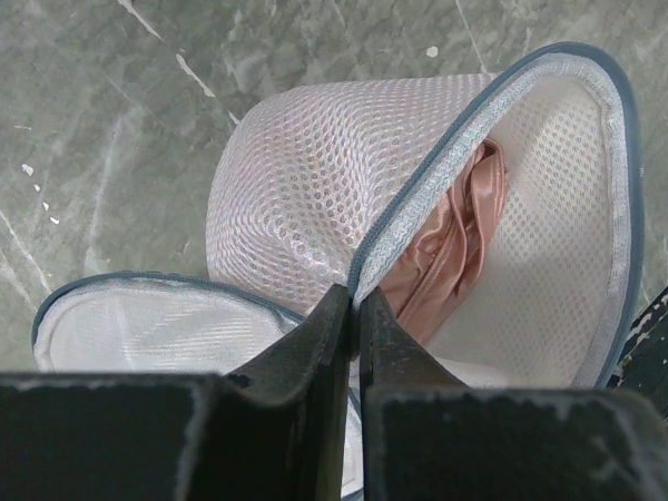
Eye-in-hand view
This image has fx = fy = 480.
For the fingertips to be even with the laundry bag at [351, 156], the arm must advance 0.04 m.
